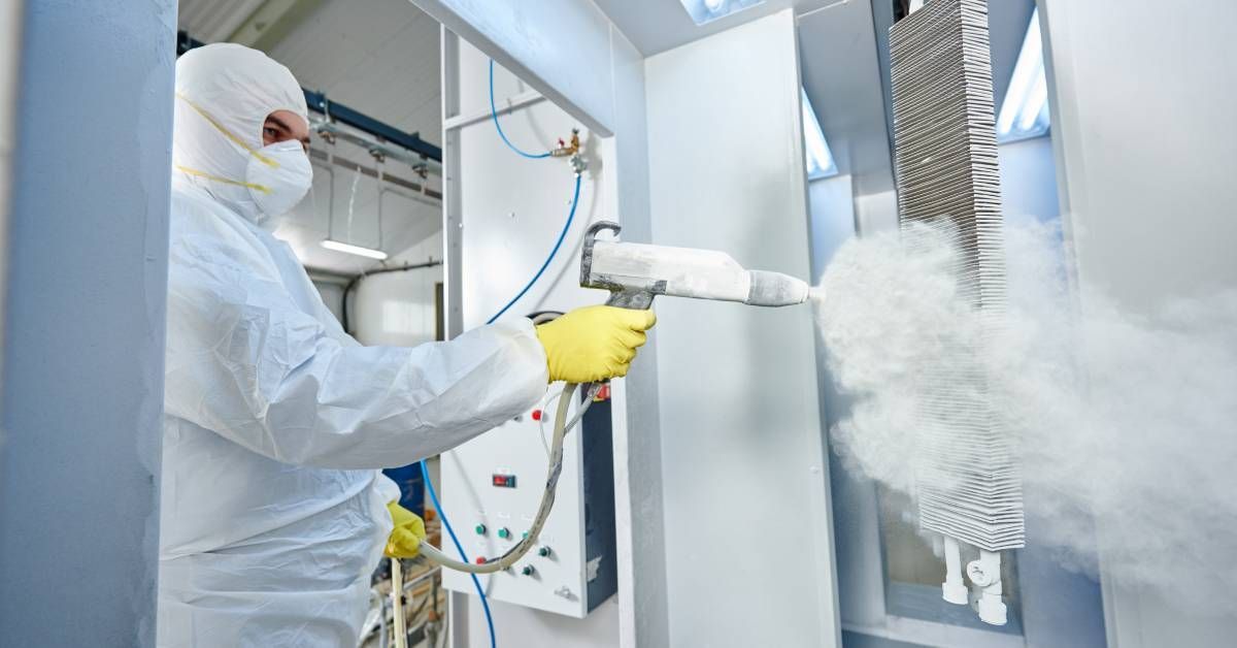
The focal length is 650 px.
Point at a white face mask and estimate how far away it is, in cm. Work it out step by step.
Location: (278, 179)
Edge pixels: (260, 221), (293, 140)
Size in the image = sqrt((293 - 260)^2 + (221 - 140)^2) = 87 px
Real size: about 13.5 cm
Depth = focal length * real size / size in the image = 650 * 13.5 / 87 = 100.9 cm
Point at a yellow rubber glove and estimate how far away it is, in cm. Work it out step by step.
Location: (594, 343)
Edge pixels: (545, 357), (656, 322)
Size in the image = sqrt((656 - 545)^2 + (357 - 322)^2) = 116 px
Real size: about 15.7 cm
Depth = focal length * real size / size in the image = 650 * 15.7 / 116 = 88.0 cm
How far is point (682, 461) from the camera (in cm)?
118.0
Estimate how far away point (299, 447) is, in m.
0.755
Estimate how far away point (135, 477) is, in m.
0.514
